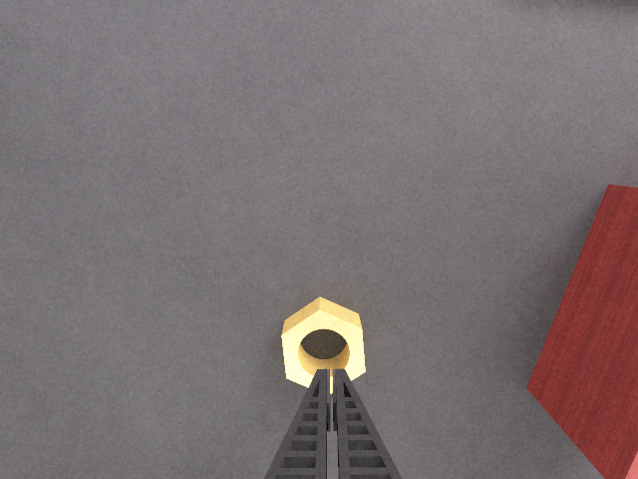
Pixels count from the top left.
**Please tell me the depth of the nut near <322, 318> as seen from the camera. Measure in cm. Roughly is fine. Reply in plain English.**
I'd estimate 18cm.

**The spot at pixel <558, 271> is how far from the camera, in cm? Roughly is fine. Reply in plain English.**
Its depth is about 20cm.

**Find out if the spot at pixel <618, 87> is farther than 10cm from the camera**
yes

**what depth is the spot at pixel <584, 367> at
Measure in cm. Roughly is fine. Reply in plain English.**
Somewhere near 17cm.

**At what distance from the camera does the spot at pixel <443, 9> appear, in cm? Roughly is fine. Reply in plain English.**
It's roughly 18cm from the lens.

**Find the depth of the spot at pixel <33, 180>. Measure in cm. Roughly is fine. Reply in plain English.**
Close to 19cm.

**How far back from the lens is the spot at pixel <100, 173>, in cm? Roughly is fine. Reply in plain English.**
Estimated at 19cm.

